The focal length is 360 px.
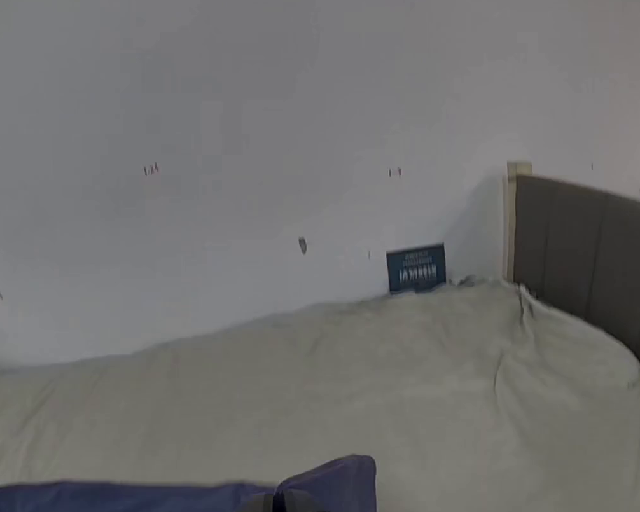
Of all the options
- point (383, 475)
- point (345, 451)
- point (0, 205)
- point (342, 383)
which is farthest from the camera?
point (0, 205)

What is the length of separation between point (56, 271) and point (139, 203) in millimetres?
328

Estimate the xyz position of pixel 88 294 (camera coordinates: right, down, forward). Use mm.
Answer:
(-652, 82, 881)

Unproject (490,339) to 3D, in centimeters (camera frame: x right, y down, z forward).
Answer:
(34.4, 15.2, 66.3)

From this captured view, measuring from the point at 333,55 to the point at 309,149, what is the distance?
25.5 cm

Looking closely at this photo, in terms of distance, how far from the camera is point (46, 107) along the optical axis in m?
0.740

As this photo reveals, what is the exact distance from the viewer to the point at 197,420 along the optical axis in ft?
1.851

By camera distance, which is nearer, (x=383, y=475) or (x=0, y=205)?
(x=383, y=475)

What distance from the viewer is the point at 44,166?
778mm

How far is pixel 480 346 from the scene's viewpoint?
0.648 m

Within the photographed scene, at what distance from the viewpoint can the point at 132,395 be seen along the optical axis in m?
0.664

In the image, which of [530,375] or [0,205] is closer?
[530,375]

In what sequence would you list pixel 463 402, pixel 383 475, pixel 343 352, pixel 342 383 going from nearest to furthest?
pixel 383 475, pixel 463 402, pixel 342 383, pixel 343 352

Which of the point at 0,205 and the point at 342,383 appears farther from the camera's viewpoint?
the point at 0,205

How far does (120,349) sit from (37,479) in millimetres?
536

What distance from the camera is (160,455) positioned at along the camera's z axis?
0.480 metres

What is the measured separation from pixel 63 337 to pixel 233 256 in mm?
594

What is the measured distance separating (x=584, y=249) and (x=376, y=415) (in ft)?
1.821

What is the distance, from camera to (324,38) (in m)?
0.827

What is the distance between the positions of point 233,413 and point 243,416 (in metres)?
0.025

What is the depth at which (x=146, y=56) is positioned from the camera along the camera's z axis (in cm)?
76.5

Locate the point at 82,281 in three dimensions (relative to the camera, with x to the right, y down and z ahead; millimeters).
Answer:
(-661, 42, 870)

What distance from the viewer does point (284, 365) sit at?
2.300 ft
